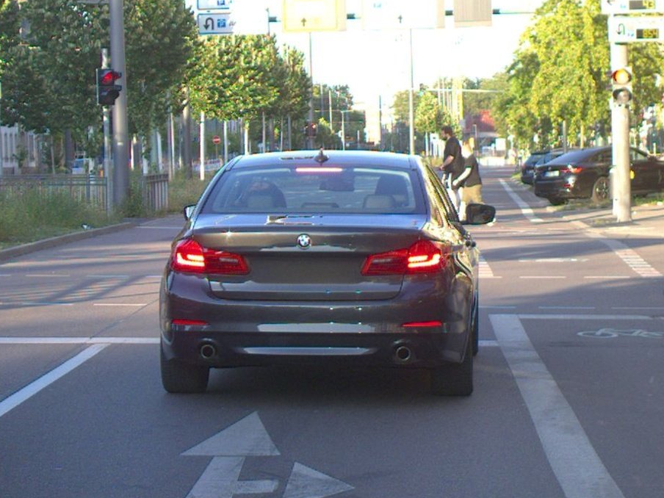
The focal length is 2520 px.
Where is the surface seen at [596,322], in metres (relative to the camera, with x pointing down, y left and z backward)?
(0.61, -2.19, -21.01)

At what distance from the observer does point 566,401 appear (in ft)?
48.4

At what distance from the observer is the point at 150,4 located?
62.4m

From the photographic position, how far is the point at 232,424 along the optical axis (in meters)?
13.7

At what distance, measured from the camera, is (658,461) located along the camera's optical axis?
12021 millimetres

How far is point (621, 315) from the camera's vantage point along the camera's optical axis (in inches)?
865

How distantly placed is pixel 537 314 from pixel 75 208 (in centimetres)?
2306

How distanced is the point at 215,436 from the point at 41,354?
503 centimetres

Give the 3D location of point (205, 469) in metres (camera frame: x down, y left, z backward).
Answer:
(1.01, 0.59, -11.61)

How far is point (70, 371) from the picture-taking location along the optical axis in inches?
649

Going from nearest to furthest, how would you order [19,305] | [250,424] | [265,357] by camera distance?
[250,424] → [265,357] → [19,305]

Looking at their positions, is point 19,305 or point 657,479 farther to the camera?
point 19,305

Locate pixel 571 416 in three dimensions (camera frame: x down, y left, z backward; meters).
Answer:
(0.91, -1.31, -13.82)

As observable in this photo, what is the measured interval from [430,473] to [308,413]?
7.61 ft

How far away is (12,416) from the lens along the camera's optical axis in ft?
44.9

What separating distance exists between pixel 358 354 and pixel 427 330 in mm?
422

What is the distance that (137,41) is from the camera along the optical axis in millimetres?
61215

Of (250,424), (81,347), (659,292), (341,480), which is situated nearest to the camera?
(341,480)

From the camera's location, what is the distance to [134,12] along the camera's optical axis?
60976mm

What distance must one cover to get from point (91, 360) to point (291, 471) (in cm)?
580

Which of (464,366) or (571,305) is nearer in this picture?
(464,366)

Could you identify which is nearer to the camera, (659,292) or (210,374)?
(210,374)

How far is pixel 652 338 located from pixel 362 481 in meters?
8.51
